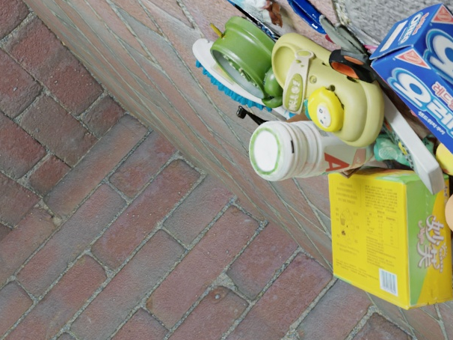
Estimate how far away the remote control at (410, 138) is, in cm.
75.3
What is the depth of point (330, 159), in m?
0.915
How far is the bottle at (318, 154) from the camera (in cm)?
83.2
